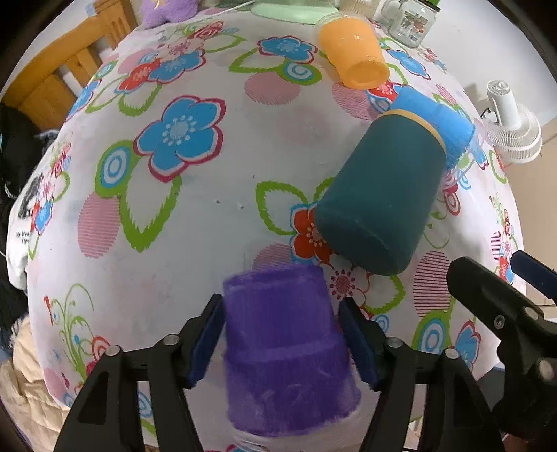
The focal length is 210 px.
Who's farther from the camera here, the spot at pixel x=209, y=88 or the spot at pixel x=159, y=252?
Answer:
the spot at pixel x=209, y=88
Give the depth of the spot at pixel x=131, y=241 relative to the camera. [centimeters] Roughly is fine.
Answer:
13 cm
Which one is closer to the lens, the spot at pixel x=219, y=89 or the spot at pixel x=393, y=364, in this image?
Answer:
the spot at pixel x=393, y=364
